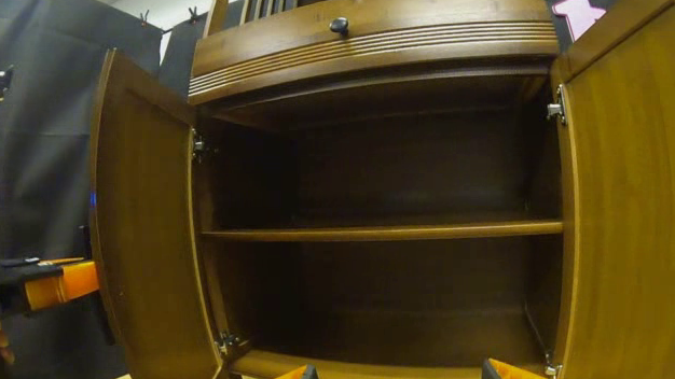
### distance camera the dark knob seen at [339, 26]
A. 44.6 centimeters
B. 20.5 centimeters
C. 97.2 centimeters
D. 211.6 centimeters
A. 44.6 centimeters

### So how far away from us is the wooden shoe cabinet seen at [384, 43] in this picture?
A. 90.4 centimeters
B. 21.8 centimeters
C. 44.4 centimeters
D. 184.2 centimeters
C. 44.4 centimeters

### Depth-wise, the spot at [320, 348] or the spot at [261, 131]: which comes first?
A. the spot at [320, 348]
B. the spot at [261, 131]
A. the spot at [320, 348]

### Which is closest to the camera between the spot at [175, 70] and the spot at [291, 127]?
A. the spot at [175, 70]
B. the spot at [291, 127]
B. the spot at [291, 127]

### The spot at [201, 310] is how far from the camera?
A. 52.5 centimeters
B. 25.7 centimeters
A. 52.5 centimeters

